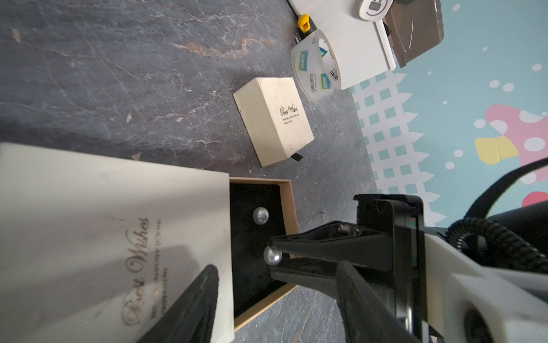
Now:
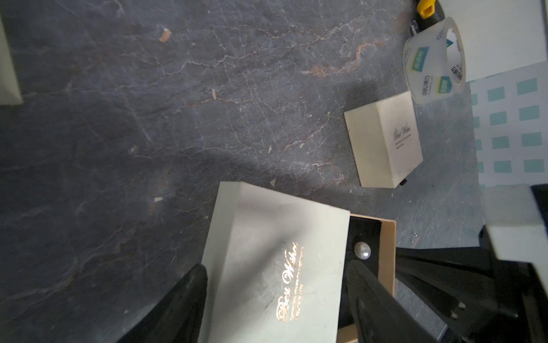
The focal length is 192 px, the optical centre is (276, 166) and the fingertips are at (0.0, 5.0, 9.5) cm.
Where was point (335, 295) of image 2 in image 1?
[224, 268]
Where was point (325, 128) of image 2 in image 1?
[211, 106]
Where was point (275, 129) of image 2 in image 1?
[136, 96]
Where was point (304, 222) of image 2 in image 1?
[155, 191]
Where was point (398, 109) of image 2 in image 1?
[282, 90]
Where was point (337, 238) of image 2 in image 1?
[215, 205]
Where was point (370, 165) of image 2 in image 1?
[263, 141]
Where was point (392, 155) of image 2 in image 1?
[280, 128]
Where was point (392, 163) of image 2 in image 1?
[281, 135]
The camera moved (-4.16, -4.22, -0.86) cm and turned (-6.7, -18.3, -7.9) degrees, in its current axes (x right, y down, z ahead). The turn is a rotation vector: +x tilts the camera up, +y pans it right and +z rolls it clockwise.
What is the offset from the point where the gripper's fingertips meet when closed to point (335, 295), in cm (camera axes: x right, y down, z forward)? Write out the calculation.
In image 1: (224, 268)
Lens distortion: small
Corrected for the turn = (224, 268) rotated by (6.7, 18.3, 7.9) degrees = (277, 234)
Disparity in y = 234 − 295 = -61 px
Pixels from centre = 234 − 166 = 68 px
Depth = (focal length × move down − pixels from centre × move ahead) ÷ disparity = (192 × (-4.22) − 68 × (-0.86)) ÷ (-61) = (-810.24 − (-58.48)) ÷ (-61) = -751.76 ÷ (-61) = 12.3 cm
Right of the camera ≈ 3.8 cm
Down from the camera ≈ 7.7 cm
From the fingertips = (right, down, depth) − fingertips = (3.8, 7.7, 12.3) − (0.0, 5.0, 9.5) = (3.8, 2.7, 2.8) cm
Would closing now pinch that exact spot? no
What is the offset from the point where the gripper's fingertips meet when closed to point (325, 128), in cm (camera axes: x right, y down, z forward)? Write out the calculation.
In image 1: (211, 106)
Lens distortion: small
Corrected for the turn = (211, 106) rotated by (6.7, 18.3, 7.9) degrees = (283, 80)
Disparity in y = 80 − 128 = -48 px
Pixels from centre = 80 − 166 = -86 px
Depth = (focal length × move down − pixels from centre × move ahead) ÷ disparity = (192 × (-4.22) − (-86) × (-0.86)) ÷ (-48) = (-810.24 − 73.96) ÷ (-48) = -884.2 ÷ (-48) = 18.4 cm
Right of the camera ≈ 4.8 cm
Down from the camera ≈ -3.4 cm
From the fingertips = (right, down, depth) − fingertips = (4.8, -3.4, 18.4) − (0.0, 5.0, 9.5) = (4.8, -8.4, 8.9) cm
Would closing now pinch that exact spot? no
